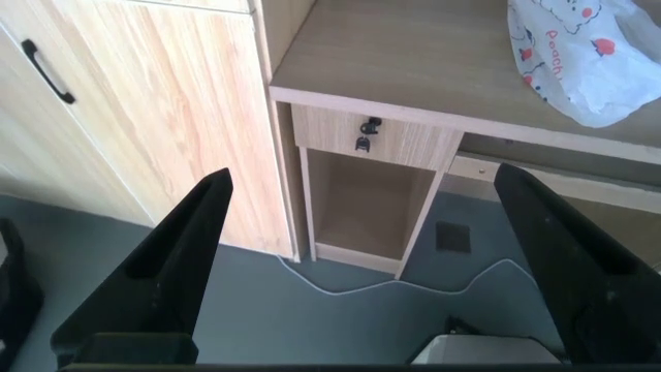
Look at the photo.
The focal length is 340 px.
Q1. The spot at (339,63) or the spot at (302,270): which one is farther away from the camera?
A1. The spot at (302,270)

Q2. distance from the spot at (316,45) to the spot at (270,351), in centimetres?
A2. 81.3 centimetres

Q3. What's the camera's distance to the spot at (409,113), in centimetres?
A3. 53.0 centimetres

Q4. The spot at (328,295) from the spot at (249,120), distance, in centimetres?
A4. 64.9 centimetres

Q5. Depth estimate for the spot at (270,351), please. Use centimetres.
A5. 96.7 centimetres

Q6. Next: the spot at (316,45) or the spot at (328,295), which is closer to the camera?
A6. The spot at (316,45)

